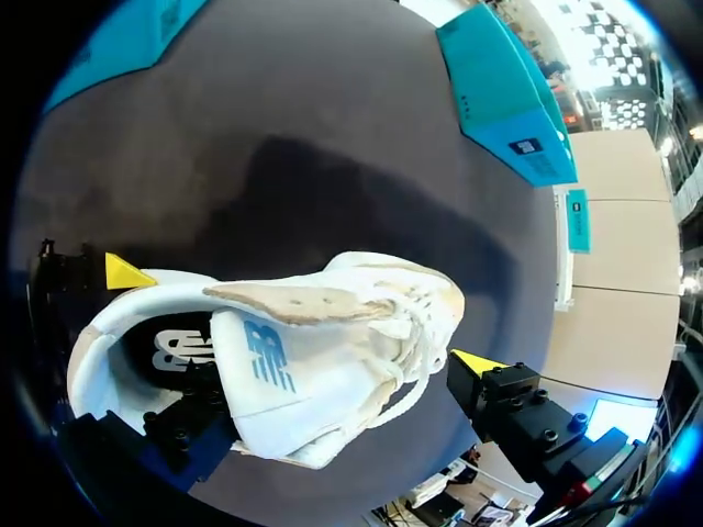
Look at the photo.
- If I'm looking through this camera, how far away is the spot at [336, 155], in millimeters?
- 189 mm
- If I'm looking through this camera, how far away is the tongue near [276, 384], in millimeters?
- 66 mm
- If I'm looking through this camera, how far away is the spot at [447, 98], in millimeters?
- 271 mm
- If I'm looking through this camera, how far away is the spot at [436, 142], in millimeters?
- 257 mm
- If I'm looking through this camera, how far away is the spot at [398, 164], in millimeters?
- 226 mm
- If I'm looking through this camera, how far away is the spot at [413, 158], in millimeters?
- 237 mm
